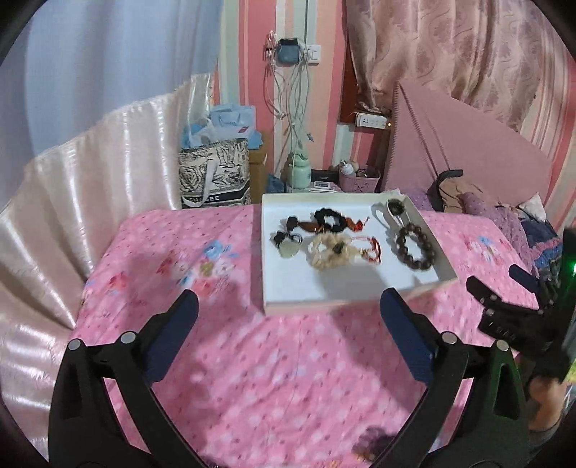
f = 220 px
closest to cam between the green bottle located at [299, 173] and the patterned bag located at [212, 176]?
Looks like the patterned bag.
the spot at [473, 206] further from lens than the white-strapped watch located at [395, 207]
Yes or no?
Yes.
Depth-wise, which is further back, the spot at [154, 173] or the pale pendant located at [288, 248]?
Looks like the spot at [154, 173].
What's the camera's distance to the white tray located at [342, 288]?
Close to 32.5 centimetres.
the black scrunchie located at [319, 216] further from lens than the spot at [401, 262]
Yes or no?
Yes.
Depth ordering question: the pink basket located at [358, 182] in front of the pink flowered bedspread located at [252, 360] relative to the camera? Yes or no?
No.
